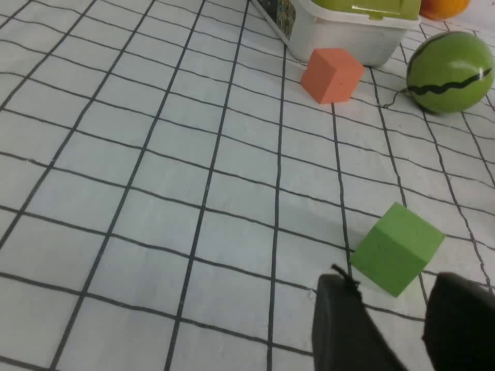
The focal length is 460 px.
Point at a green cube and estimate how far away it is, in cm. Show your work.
Location: (398, 248)
Opposite edges: (372, 281), (421, 218)
Size in the image = √((421 - 372)² + (281 - 218)²) = 80 px
Actual size ≈ 4.8 cm
Distance = focal length × actual size / size in the image = 460 × 4.8 / 80 = 27.6 cm
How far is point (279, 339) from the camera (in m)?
0.241
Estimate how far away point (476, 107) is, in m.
0.504
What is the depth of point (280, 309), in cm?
25.5
